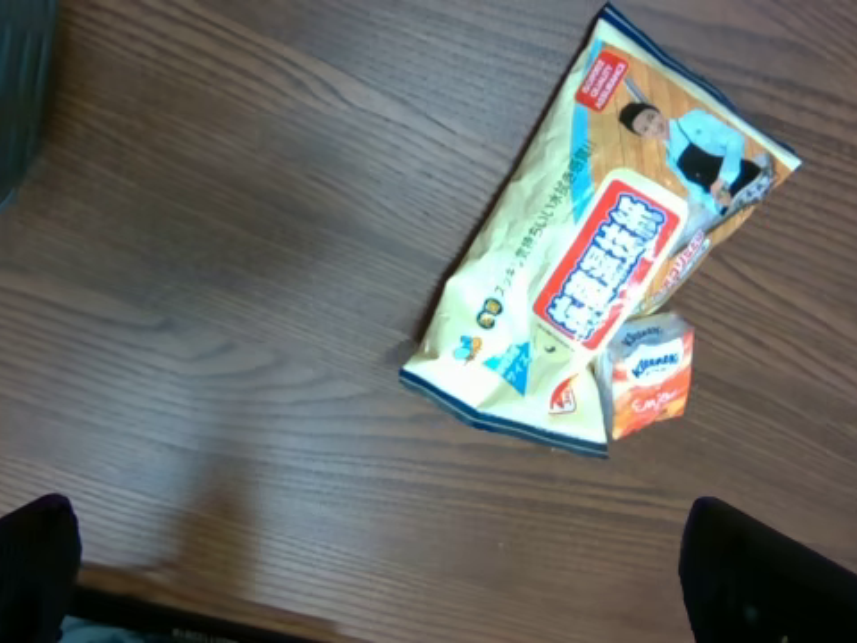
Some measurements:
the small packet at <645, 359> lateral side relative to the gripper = right
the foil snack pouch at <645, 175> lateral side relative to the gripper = right
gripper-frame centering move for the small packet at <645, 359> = right: 16.2 cm, down: 9.9 cm
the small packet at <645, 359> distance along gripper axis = 22.9 cm
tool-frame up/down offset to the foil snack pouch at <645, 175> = up: 0.4 cm
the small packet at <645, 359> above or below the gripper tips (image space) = above
